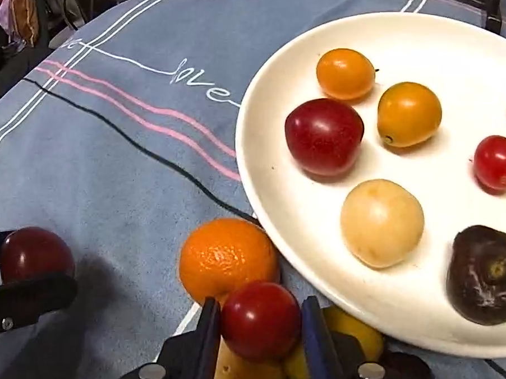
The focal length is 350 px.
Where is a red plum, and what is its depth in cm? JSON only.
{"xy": [323, 135], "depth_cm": 16.3}
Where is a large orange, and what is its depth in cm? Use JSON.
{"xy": [228, 258], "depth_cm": 14.0}
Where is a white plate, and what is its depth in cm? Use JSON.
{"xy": [463, 40], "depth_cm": 21.3}
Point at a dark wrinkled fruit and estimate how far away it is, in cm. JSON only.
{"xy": [492, 275], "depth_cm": 12.3}
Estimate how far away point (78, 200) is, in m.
0.217
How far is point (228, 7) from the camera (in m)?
0.329
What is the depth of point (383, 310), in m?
0.132
